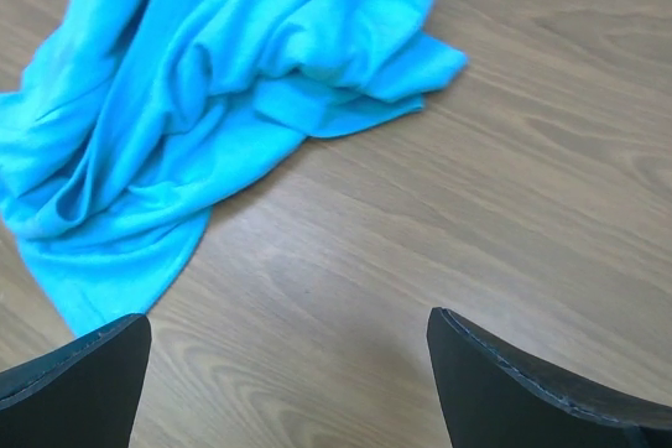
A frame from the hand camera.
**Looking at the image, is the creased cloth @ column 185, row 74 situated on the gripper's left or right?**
Left, no doubt.

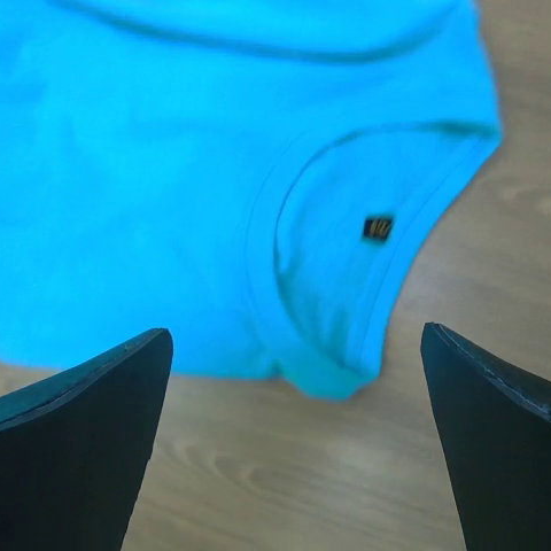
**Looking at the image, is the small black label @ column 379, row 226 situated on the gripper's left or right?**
Right, no doubt.

